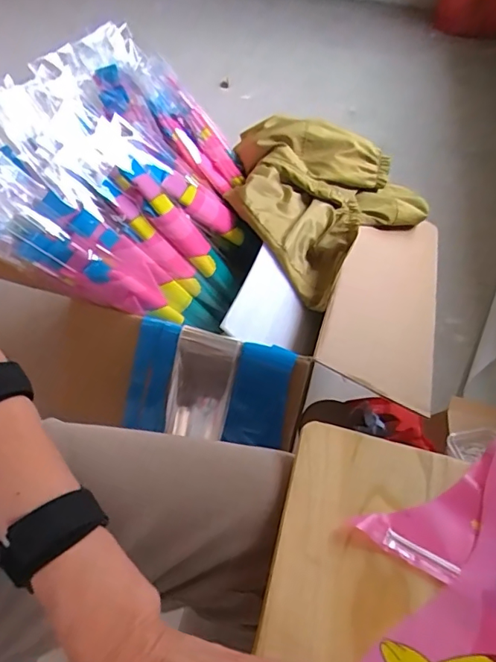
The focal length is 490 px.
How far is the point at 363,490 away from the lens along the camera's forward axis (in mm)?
422

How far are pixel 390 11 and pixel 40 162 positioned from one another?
1975 mm

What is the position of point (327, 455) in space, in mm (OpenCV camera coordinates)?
(72, 112, 446)

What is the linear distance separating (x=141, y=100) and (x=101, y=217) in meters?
0.255

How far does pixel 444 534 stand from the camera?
15.77 inches

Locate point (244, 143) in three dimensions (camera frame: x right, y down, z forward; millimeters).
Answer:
(-7, -391, 1029)

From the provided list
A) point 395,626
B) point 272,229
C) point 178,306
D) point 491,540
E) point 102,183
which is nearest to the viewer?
point 395,626

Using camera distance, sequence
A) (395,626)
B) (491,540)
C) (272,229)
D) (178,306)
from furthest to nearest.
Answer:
(272,229), (178,306), (491,540), (395,626)

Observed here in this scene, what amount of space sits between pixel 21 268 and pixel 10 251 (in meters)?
0.027

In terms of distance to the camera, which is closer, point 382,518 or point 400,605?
point 400,605

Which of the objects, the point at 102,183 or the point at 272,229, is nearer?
the point at 102,183

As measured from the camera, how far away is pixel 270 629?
1.171 feet

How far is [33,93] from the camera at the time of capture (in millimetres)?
704

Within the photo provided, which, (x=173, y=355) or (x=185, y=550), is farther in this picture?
(x=173, y=355)

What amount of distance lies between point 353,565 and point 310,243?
0.625 metres

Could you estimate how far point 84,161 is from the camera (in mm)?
695

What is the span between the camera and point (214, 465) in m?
0.444

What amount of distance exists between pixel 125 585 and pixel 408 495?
0.818ft

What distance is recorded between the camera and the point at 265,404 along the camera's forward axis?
772 mm

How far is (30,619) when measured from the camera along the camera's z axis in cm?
37.8

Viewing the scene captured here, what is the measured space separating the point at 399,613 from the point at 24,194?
648mm

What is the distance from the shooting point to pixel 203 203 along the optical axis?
88.3 cm

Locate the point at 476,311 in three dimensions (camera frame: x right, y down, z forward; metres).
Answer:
(0.615, -0.053, 1.328)
